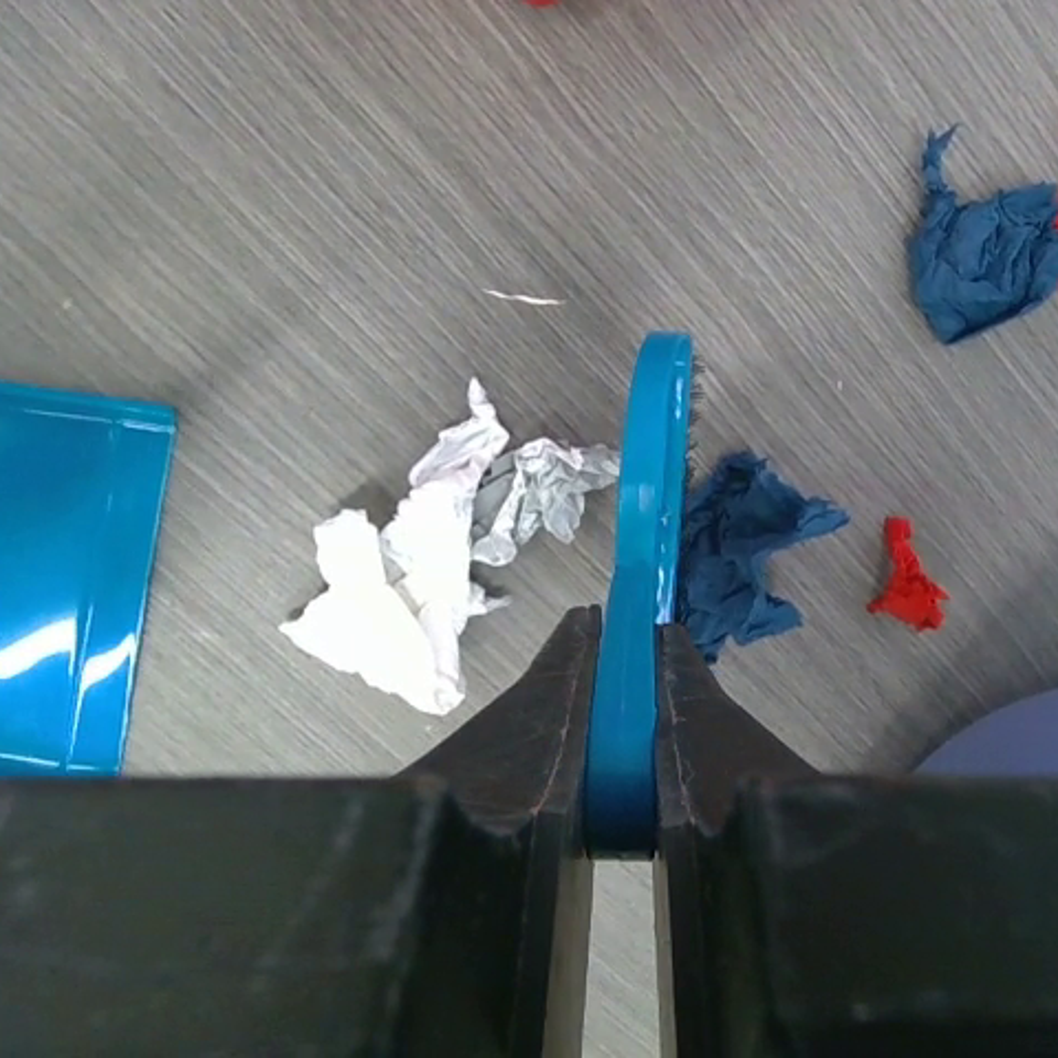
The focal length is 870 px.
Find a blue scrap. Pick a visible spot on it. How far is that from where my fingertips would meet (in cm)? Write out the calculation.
Where the fingertips would meet: pixel (624, 632), depth ≈ 14.9 cm
Blue scrap: pixel (992, 258), depth ≈ 28.6 cm
Ahead = object depth - fingertip depth = 28.6 - 14.9 = 13.7 cm
Right of the fingertips ≈ 12.0 cm
Down from the fingertips ≈ -10.8 cm
Distance = √(ahead² + right² + down²) = √(13.7² + 12.0² + (-10.8)²) = 21.2 cm
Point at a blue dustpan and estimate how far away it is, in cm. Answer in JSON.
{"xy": [67, 468], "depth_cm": 25.6}
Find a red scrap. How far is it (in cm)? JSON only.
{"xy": [913, 596], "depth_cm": 30.8}
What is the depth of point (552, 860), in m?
0.068
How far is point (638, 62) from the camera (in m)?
0.272
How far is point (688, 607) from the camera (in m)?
0.292
